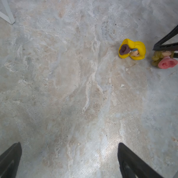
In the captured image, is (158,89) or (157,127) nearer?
(157,127)

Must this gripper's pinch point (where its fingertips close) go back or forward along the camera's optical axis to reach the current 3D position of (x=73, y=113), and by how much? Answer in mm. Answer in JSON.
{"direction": "forward", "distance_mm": 112}

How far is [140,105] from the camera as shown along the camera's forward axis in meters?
0.250

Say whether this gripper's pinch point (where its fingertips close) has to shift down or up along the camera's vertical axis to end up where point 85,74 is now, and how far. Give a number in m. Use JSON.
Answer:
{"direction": "up", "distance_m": 0.084}

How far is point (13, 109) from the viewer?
0.170 metres

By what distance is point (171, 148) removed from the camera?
0.790ft

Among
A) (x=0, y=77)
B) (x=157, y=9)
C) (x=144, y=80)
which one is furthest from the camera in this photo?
(x=157, y=9)

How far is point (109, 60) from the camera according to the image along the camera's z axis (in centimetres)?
26.3

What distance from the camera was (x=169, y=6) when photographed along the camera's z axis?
1.245 feet

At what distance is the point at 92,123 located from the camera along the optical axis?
208 mm

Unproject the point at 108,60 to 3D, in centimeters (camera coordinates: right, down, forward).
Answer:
(4.5, -6.6, 26.2)

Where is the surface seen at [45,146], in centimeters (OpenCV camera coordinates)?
(-8.2, 10.0, 17.1)

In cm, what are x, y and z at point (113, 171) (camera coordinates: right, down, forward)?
(4.3, 14.3, 19.5)

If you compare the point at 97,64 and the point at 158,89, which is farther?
the point at 158,89

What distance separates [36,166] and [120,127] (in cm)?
17.5

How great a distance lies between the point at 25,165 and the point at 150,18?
0.468 metres

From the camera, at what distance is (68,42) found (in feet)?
0.808

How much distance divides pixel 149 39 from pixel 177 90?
141mm

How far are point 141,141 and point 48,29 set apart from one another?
31.9 centimetres

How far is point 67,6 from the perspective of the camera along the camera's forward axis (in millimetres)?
278

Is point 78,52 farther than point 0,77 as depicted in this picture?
Yes

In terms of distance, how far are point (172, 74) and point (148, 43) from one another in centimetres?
9.6

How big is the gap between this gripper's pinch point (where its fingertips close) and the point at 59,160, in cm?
11.2

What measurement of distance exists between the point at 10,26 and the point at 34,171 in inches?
11.97

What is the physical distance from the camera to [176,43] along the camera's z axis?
0.231 meters

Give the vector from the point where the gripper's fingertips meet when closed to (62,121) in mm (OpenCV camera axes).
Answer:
(-33, 9, 101)

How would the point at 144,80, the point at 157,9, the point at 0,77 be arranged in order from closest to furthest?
the point at 0,77, the point at 144,80, the point at 157,9
